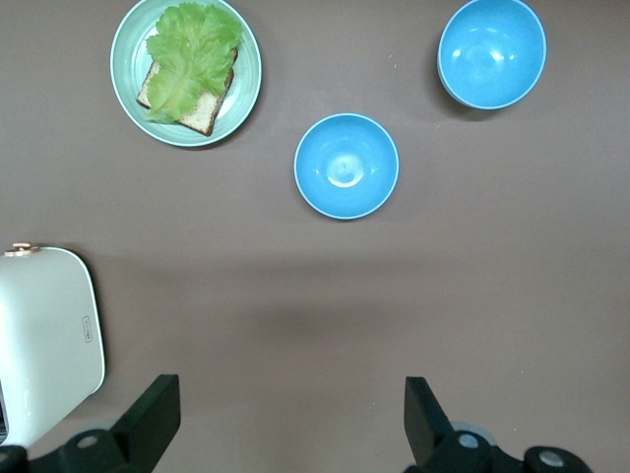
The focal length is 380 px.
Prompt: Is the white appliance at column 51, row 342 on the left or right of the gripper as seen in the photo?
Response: left

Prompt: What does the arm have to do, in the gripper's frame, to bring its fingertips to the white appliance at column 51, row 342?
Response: 316 mm to the left, 88 mm down, 291 mm forward.

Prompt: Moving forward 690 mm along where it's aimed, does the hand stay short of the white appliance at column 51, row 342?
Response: No.

